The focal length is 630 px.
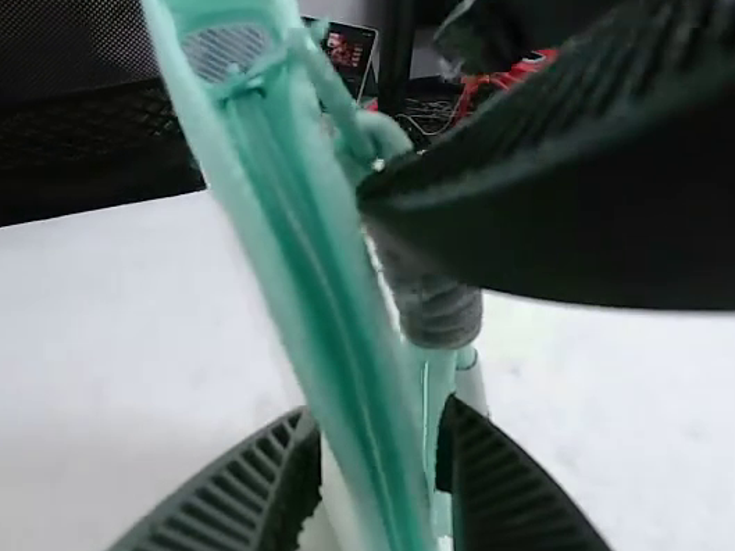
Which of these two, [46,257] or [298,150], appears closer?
[298,150]

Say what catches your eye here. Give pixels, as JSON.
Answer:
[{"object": "teal-rimmed clear pouch", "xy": [329, 281]}]

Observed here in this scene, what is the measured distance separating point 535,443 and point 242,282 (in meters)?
0.205

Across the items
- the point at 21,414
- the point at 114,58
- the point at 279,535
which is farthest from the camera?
the point at 114,58

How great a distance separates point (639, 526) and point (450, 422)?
21.1 cm

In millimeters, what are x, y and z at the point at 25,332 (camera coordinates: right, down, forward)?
(-199, 33, 362)

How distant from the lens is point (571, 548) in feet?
0.290

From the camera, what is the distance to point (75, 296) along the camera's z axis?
0.389 meters

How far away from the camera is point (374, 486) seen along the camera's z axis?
0.386ft

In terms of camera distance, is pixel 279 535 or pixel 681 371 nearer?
pixel 279 535

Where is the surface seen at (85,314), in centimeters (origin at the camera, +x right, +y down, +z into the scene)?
(-17.0, 2.4, 37.6)

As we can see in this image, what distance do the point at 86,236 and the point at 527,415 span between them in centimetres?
31.8

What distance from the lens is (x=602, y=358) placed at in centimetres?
36.9

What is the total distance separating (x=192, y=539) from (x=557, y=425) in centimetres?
27.1

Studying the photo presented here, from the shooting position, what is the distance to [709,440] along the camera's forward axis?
32.6cm

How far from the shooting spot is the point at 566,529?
9.3cm

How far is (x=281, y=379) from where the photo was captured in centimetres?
34.1

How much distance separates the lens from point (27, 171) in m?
0.649
